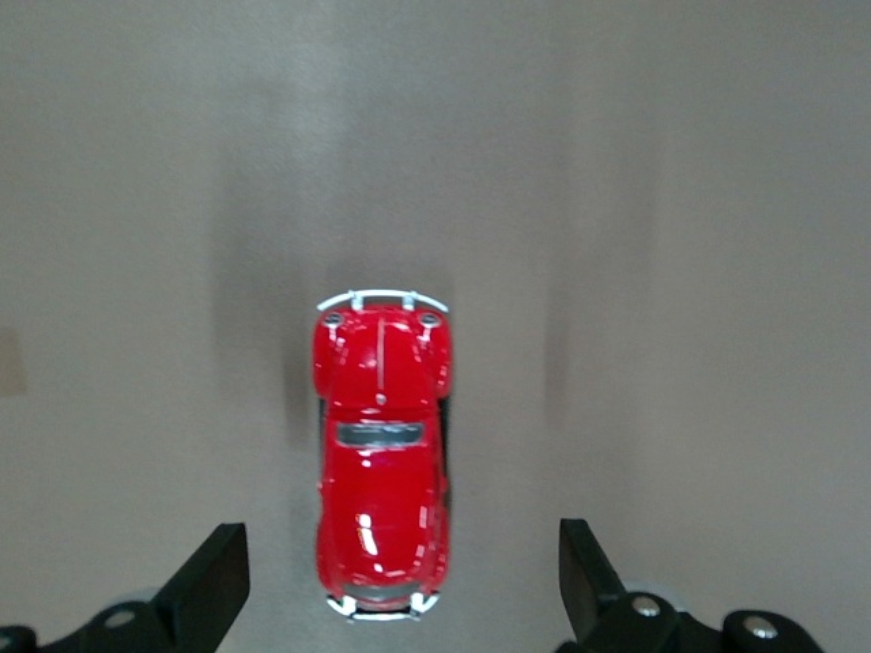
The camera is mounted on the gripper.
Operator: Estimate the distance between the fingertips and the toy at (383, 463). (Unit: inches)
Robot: 0.9
